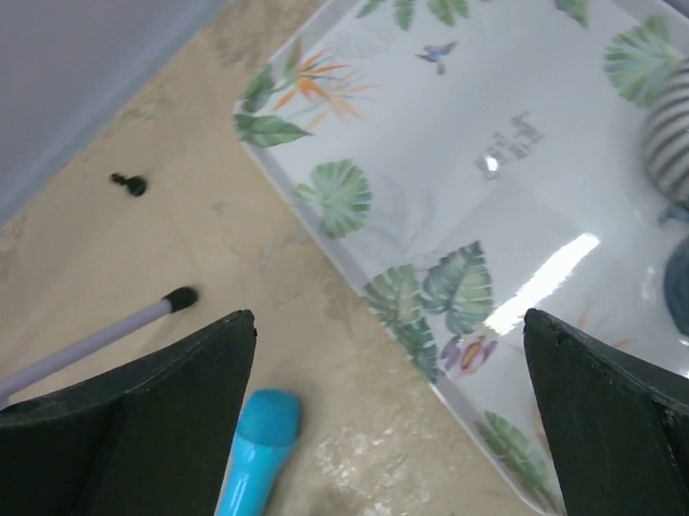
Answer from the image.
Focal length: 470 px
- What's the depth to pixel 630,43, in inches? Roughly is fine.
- 13 inches
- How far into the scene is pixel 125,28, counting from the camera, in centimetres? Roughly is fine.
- 50 centimetres
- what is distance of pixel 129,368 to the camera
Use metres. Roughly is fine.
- 0.10 metres
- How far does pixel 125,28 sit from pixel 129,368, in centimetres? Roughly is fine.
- 50 centimetres
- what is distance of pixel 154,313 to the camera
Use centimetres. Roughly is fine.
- 41 centimetres
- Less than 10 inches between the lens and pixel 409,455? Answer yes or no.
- no
